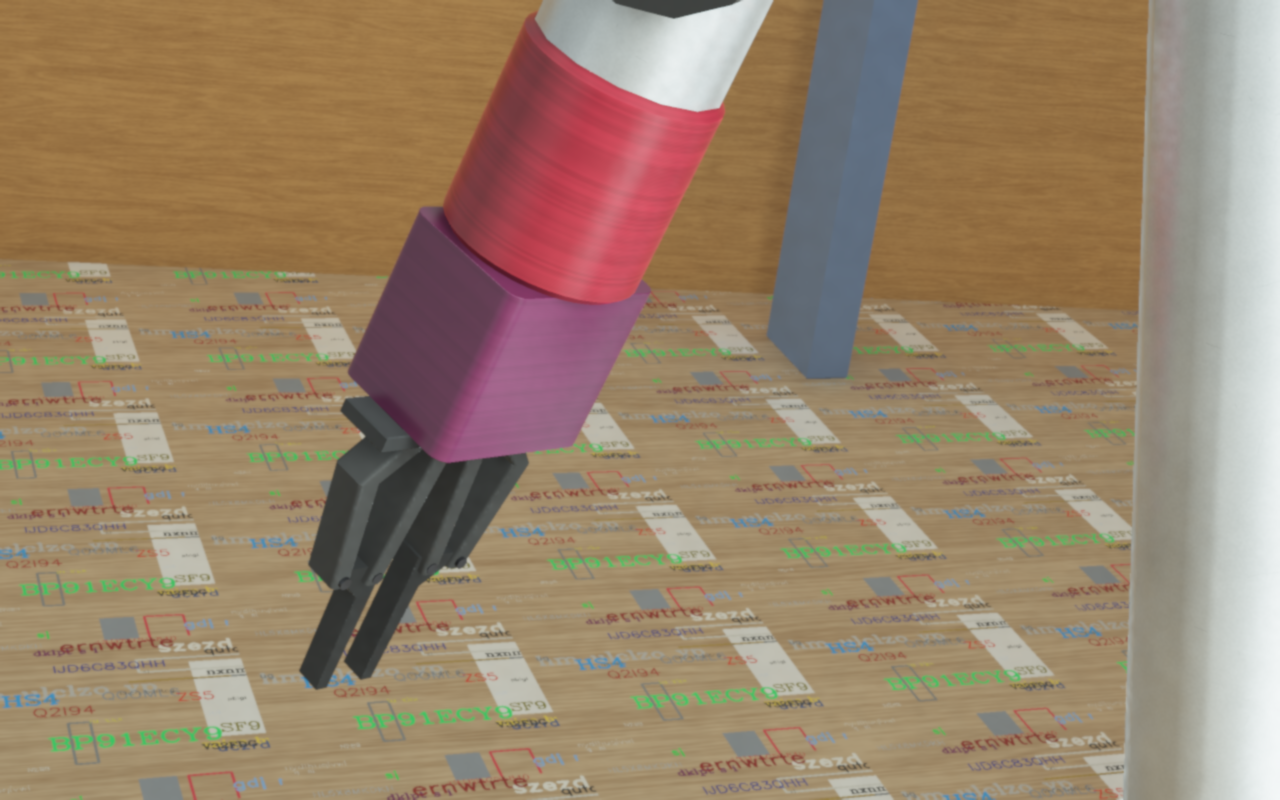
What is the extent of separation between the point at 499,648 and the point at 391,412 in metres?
2.209

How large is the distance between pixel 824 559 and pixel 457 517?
251.5 centimetres

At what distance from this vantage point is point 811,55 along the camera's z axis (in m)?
4.040

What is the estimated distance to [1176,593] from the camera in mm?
623

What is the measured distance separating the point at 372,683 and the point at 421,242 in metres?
2.134

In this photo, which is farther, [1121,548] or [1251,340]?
[1121,548]

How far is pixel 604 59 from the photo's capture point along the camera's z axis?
0.665 m

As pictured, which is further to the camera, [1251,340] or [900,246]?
[900,246]

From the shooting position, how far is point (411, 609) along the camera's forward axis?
2969 mm

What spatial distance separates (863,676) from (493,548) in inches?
22.03

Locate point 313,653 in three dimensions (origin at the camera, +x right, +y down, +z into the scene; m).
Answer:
(-0.115, 0.089, 0.786)

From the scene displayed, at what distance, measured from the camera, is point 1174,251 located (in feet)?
1.953

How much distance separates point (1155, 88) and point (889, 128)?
3.150m

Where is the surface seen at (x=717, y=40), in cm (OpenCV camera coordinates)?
(2.3, -10.7, 66.6)

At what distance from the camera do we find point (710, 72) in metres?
0.672

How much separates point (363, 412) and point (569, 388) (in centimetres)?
6.9

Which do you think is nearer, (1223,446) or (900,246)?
(1223,446)

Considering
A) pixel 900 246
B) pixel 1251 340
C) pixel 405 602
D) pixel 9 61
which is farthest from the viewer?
pixel 900 246

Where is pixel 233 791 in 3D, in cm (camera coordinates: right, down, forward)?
(-46.2, 44.5, 254.1)

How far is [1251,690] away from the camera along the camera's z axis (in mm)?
621

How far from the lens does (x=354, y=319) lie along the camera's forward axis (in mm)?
3843

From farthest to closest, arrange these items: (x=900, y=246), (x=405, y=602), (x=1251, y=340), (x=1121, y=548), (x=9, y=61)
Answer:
(x=900, y=246), (x=9, y=61), (x=1121, y=548), (x=405, y=602), (x=1251, y=340)

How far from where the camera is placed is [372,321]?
0.727 meters
